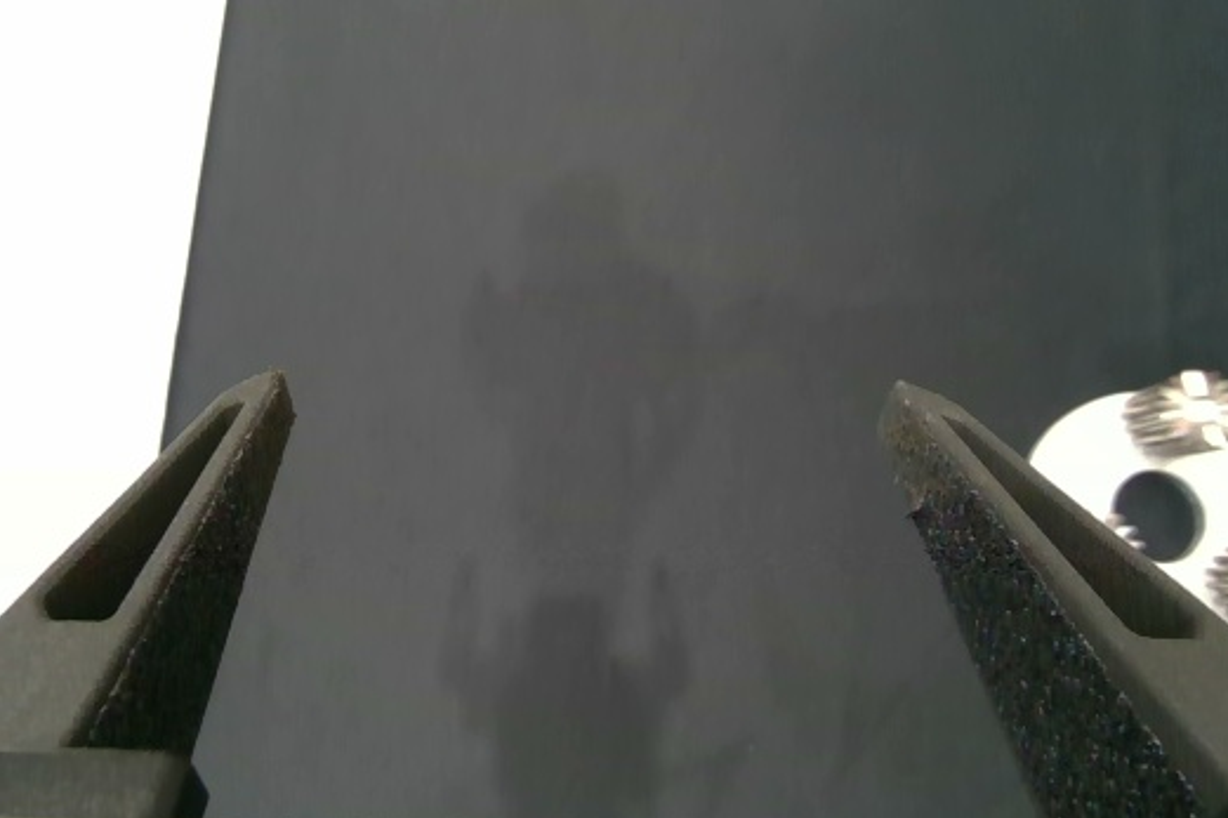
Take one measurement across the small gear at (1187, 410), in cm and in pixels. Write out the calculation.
Real span ~ 4.0 cm
Endpoints: (1173, 378), (1204, 449)
Span in the image = sqrt((1204 - 1173)**2 + (449 - 378)**2) = 77 px
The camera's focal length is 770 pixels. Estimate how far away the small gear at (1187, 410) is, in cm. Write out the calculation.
Depth = focal length * real span / span in the image = 770 * 4.0 / 77 = 40.0 cm
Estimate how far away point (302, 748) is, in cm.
43.3
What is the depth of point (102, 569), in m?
0.085
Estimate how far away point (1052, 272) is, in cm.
46.0
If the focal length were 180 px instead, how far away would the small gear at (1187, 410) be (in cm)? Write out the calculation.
Depth = focal length * real span / span in the image = 180 * 4.0 / 77 = 9.4 cm
